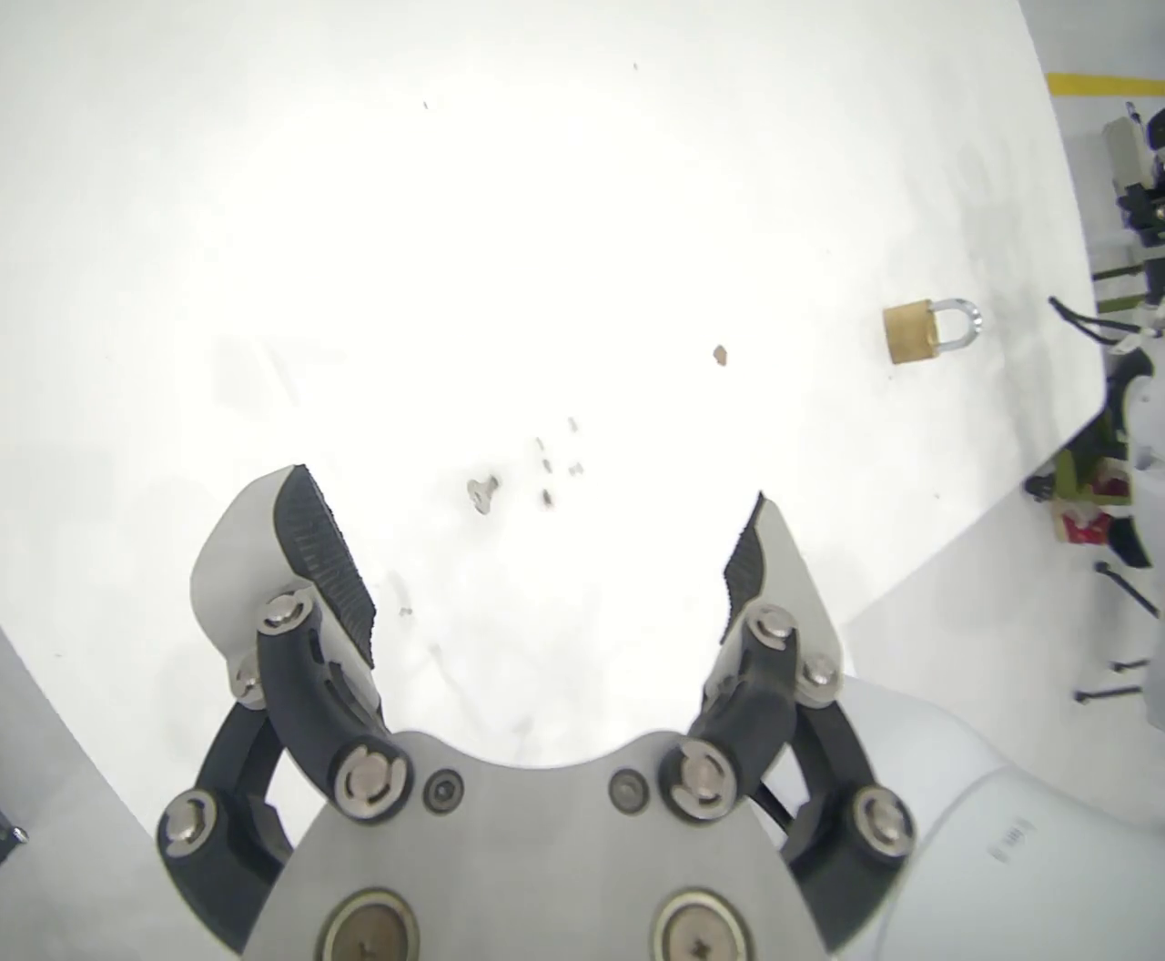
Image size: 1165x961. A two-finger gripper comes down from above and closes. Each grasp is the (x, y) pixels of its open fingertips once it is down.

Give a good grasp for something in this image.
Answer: [[922, 380], [941, 275]]

